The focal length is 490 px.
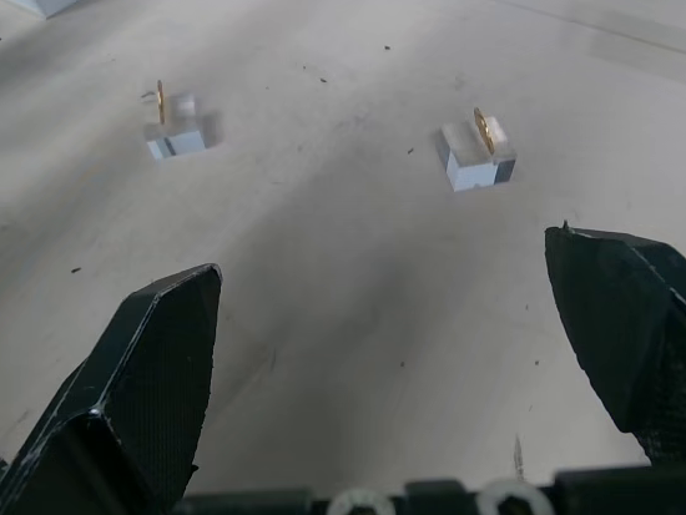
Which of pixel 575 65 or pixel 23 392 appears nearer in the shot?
pixel 23 392

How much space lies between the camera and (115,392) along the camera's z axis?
6.2 cm

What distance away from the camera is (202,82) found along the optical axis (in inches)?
12.05

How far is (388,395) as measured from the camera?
0.627ft

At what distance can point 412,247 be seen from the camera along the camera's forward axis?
233 mm

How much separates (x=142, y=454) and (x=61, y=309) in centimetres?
17.7

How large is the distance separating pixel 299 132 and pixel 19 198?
0.503 ft

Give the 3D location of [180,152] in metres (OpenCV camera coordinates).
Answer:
(-0.090, -0.058, 0.268)

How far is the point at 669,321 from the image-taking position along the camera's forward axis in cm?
6.7

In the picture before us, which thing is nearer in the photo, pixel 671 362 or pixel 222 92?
pixel 671 362

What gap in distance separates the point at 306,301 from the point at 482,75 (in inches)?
7.68

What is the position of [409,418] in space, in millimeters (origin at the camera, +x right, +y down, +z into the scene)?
(25, 60, 186)

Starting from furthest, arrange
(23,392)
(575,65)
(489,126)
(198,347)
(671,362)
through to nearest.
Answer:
1. (575,65)
2. (489,126)
3. (23,392)
4. (198,347)
5. (671,362)

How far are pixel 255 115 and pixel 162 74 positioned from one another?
3.07 inches

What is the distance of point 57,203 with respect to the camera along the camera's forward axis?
248 mm

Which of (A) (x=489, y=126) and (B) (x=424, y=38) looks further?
(B) (x=424, y=38)

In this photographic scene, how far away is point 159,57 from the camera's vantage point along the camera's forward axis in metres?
0.325

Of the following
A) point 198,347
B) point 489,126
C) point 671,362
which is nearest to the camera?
point 671,362

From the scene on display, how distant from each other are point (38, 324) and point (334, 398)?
133 mm

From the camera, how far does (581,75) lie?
309mm

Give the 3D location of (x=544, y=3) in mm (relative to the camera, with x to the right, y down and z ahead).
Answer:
(150, -189, 361)

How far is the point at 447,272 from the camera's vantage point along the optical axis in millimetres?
224

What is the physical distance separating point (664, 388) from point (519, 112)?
0.250 meters
